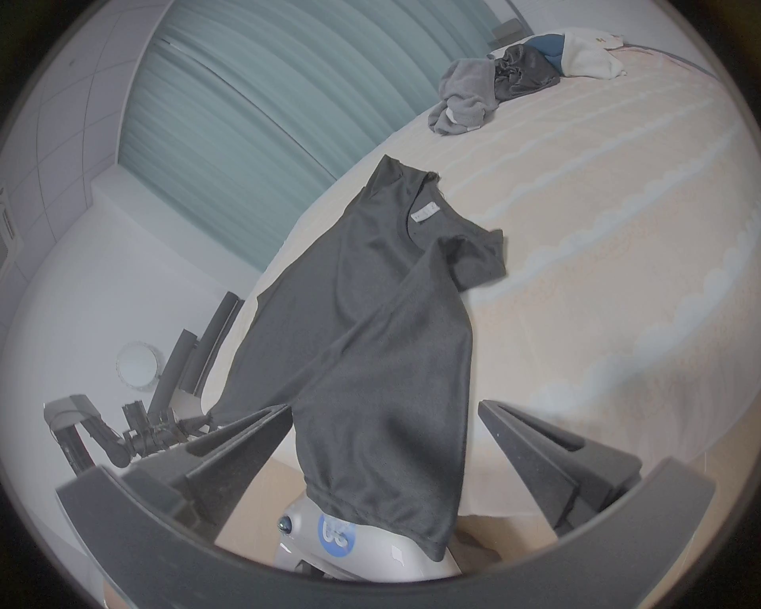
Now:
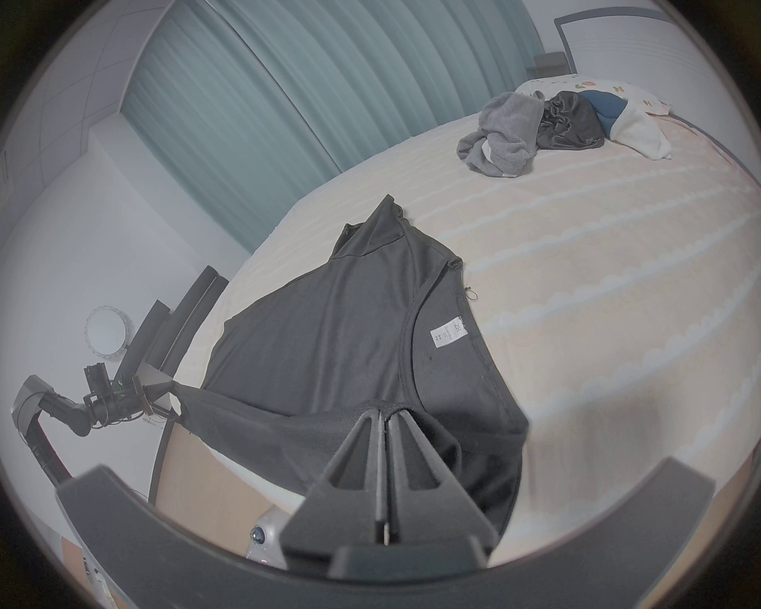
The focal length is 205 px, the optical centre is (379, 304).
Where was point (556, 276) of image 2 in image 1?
[517, 176]
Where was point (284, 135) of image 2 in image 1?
[278, 156]
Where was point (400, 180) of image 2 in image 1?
hidden
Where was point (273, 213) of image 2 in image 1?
[281, 231]
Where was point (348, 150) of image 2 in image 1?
[339, 158]
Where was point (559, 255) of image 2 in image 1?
[518, 162]
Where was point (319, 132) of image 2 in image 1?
[309, 146]
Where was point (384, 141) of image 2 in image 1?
[370, 141]
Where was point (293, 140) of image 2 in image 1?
[287, 159]
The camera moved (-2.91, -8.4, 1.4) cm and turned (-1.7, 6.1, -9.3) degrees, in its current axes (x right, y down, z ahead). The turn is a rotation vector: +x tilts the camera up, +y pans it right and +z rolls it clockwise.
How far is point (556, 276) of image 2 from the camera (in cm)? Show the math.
In image 1: (517, 176)
Lens distortion: too large to triangulate
Depth ~ 15.8 cm
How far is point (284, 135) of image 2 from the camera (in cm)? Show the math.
In image 1: (278, 156)
Lens distortion: too large to triangulate
Depth ~ 120.1 cm
